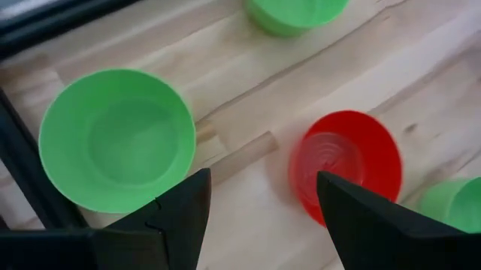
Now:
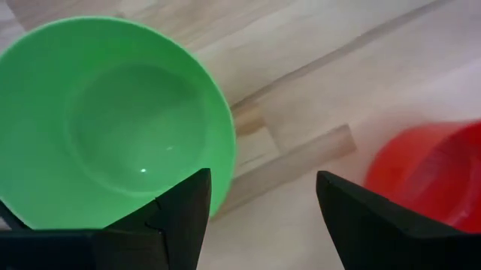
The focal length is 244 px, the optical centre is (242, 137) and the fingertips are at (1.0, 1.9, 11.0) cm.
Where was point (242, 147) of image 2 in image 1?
[202, 150]
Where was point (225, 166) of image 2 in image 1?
[188, 165]
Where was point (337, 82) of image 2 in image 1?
[260, 104]
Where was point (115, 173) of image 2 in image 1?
[116, 173]
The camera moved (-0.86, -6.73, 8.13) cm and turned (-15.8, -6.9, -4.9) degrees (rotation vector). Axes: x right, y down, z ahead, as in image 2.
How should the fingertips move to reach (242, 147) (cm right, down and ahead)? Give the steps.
Match in image 1: (202, 150)
Lens distortion: small
Corrected for the turn = (202, 150) rotated by (15.8, 6.9, 4.9) degrees = (233, 80)
Parallax in y = 80 - 147 = -67 px
Pixels from centre = 80 - 137 = -57 px
Depth = (focal length * move down - pixels from centre * move ahead) / parallax = (244 * (-6.73) - (-57) * 8.13) / (-67) = (-1642.12 - (-463.41)) / (-67) = -1178.71 / (-67) = 17.6 cm
Right of the camera = (x - centre x) * depth / focal length = (242 - 242) * 17.6 / 244 = 0.0 cm
Down from the camera = (y - centre y) * depth / focal length = (147 - 137) * 17.6 / 244 = 0.7 cm
From the fingertips = (right, down, depth) - fingertips = (0.0, 0.7, 17.6) - (1.0, 1.9, 11.0) = (-1.0, -1.2, 6.6) cm
Between the fingers? no
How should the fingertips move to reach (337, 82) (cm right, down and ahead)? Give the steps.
Match in image 1: (260, 104)
Lens distortion: small
Corrected for the turn = (260, 104) rotated by (15.8, 6.9, 4.9) degrees = (299, 33)
Parallax in y = 33 - 82 = -49 px
Pixels from centre = 33 - 137 = -104 px
Depth = (focal length * move down - pixels from centre * move ahead) / parallax = (244 * (-6.73) - (-104) * 8.13) / (-49) = (-1642.12 - (-845.52)) / (-49) = -796.6 / (-49) = 16.3 cm
Right of the camera = (x - centre x) * depth / focal length = (337 - 242) * 16.3 / 244 = 6.3 cm
Down from the camera = (y - centre y) * depth / focal length = (82 - 137) * 16.3 / 244 = -3.7 cm
From the fingertips = (right, down, depth) - fingertips = (6.3, -3.7, 16.3) - (1.0, 1.9, 11.0) = (5.3, -5.6, 5.3) cm
Between the fingers? no
